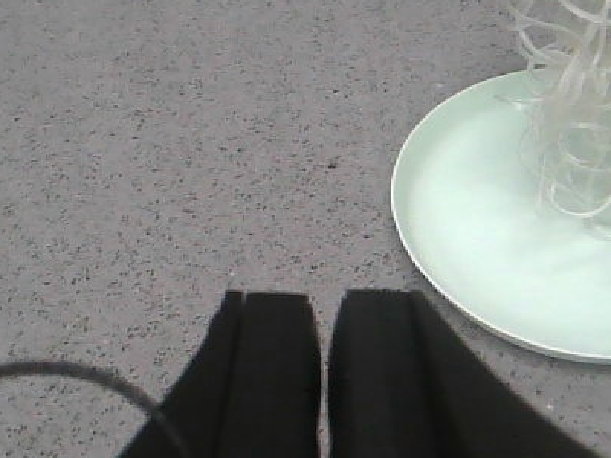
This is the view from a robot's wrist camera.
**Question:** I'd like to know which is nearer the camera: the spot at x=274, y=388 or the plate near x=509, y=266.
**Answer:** the spot at x=274, y=388

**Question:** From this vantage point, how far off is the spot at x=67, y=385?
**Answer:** around 35.2 centimeters

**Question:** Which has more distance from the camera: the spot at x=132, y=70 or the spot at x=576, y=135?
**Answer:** the spot at x=132, y=70

